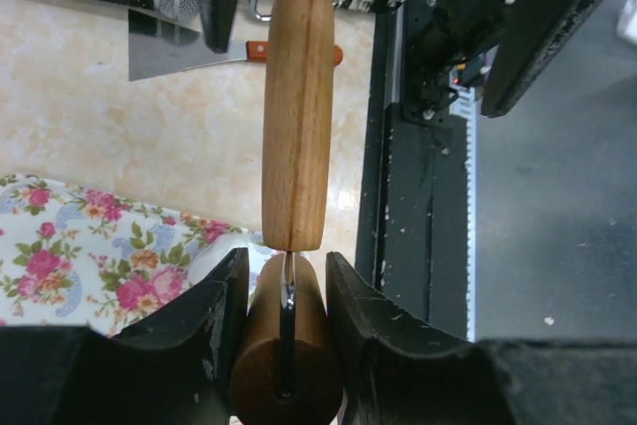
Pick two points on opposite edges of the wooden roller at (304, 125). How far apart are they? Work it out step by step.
Physical size: about 2.3 cm
Edge pixels: (263, 123), (330, 127)
Size in the image = sqrt((330 - 263)^2 + (127 - 123)^2) = 67 px
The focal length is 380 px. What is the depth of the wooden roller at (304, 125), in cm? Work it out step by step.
Depth = focal length * physical size / size in the image = 380 * 2.3 / 67 = 13.0 cm
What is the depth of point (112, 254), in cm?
35.4
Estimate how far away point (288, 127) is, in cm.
12.8
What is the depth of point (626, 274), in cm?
54.6
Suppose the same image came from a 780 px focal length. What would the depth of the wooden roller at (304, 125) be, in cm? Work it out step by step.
Depth = focal length * physical size / size in the image = 780 * 2.3 / 67 = 26.8 cm
